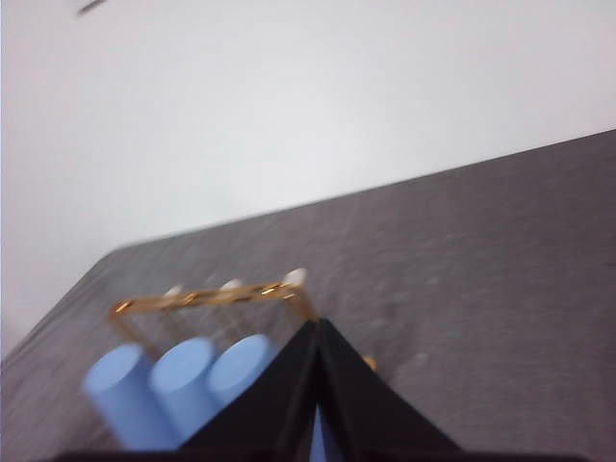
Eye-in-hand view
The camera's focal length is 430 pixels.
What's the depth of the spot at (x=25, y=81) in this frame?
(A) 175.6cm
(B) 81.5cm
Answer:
B
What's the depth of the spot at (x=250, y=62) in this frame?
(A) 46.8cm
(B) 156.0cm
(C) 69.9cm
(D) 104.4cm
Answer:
C
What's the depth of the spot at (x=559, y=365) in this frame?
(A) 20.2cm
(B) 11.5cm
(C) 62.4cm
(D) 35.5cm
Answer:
D
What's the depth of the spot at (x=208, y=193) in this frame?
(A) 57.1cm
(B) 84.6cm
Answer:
B
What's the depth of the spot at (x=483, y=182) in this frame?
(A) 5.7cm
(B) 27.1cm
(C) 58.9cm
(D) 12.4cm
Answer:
C
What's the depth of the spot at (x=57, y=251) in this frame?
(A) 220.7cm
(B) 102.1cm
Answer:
B
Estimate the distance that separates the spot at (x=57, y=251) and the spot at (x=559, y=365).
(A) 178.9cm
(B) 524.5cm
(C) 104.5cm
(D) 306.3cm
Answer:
C
